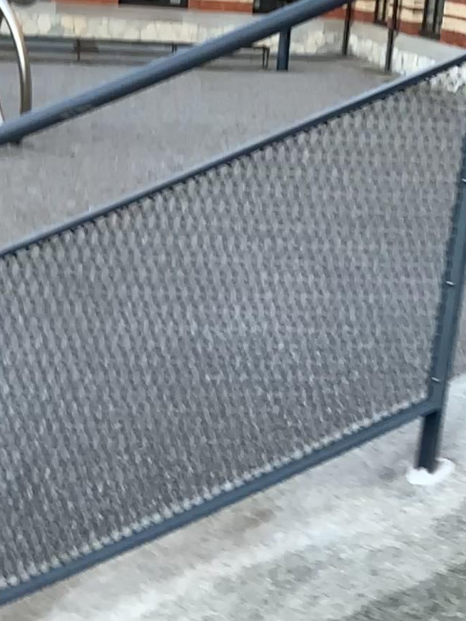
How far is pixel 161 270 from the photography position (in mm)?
1948

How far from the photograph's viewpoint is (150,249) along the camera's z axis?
1.93m

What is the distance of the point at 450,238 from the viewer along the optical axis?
6.66 ft

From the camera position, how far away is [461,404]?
228 cm

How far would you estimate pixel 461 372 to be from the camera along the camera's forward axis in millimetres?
2393

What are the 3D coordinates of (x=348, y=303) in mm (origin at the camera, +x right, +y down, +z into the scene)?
(206, -13, 2031)

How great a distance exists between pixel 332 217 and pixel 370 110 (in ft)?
0.63

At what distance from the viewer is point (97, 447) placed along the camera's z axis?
202cm

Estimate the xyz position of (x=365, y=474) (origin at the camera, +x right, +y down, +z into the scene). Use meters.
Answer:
(0.27, 0.33, 2.30)

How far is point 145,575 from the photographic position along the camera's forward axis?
2201 millimetres

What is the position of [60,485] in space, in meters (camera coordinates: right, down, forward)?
(-0.31, 0.31, 2.03)

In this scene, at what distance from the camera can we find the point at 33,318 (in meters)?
1.94

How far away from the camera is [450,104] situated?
1.94m
